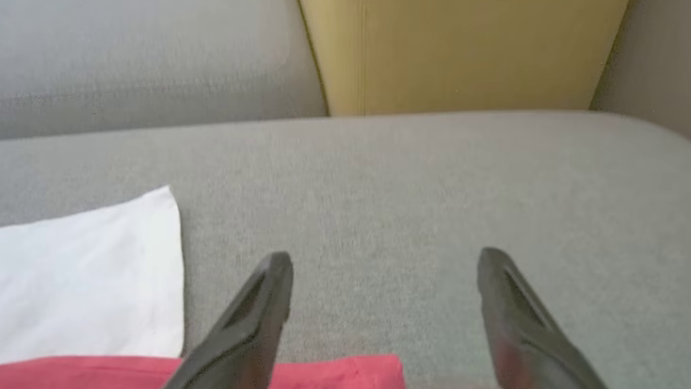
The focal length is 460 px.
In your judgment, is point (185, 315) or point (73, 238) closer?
point (185, 315)

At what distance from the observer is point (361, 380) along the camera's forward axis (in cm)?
15.2

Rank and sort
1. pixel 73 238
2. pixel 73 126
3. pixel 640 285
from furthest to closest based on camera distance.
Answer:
pixel 73 126 → pixel 73 238 → pixel 640 285

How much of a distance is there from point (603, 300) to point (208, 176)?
0.231 meters

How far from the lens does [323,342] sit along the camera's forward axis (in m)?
0.192

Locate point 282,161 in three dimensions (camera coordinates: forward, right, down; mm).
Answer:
(307, -40, -21)

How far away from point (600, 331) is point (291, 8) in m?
0.644

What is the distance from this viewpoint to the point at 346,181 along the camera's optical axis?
0.942ft

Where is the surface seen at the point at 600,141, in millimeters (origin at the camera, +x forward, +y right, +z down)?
(349, 197, -41)

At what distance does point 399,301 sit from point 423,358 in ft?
0.099

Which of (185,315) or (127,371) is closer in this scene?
(127,371)

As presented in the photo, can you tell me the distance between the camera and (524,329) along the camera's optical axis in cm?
8.0

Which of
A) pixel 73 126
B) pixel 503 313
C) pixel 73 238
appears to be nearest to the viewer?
pixel 503 313

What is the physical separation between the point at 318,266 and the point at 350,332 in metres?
0.042

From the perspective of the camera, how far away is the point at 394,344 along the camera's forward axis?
0.627ft

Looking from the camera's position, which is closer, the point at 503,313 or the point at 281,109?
the point at 503,313

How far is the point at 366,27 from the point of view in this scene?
454 millimetres

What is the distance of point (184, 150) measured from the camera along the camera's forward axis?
323 mm

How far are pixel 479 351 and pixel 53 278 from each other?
0.640 ft

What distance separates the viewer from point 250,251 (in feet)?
0.769

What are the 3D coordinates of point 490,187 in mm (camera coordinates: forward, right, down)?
(284, 90, -4)

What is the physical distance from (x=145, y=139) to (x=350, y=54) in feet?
0.747

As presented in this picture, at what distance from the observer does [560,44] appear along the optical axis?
470 millimetres
